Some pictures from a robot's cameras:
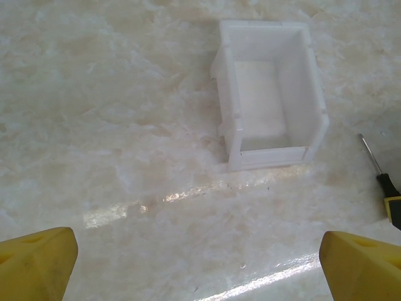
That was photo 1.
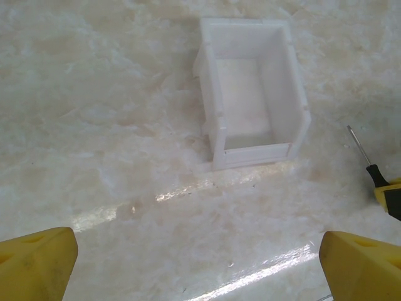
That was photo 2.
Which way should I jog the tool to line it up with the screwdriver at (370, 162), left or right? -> right
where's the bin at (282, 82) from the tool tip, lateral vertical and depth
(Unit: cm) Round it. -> To get to the bin at (282, 82): 12 cm to the right, 1 cm up and 27 cm forward.
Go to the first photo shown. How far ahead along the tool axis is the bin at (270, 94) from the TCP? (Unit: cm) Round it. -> 31 cm or so.
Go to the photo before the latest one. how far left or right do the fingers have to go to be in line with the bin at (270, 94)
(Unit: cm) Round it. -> My estimate is 11 cm to the right.
